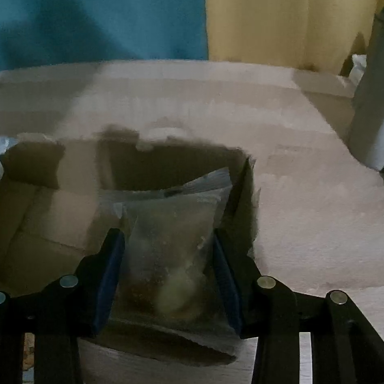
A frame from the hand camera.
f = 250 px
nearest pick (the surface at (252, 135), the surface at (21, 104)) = surface at (252, 135)
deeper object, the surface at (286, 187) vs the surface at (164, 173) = surface at (286, 187)
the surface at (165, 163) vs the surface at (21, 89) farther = surface at (21, 89)
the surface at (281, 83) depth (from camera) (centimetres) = 33
